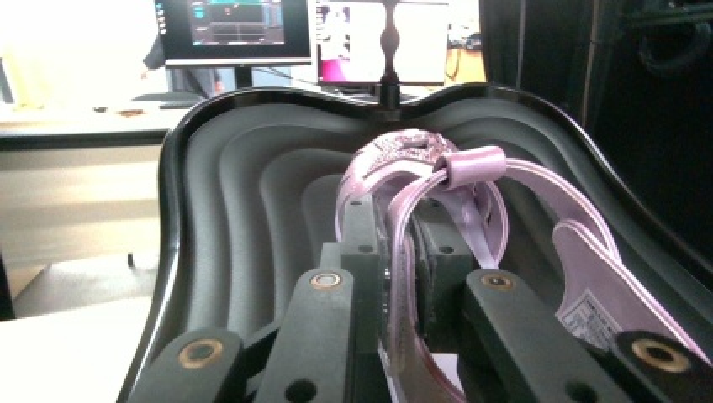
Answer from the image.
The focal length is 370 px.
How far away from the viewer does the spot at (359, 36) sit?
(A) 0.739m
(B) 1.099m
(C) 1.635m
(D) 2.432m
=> (C) 1.635m
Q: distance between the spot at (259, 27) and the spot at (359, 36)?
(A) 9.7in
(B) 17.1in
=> (B) 17.1in
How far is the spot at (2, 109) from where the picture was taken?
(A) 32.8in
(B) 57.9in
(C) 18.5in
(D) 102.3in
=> (B) 57.9in
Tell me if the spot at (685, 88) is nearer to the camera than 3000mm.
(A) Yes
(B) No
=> (A) Yes
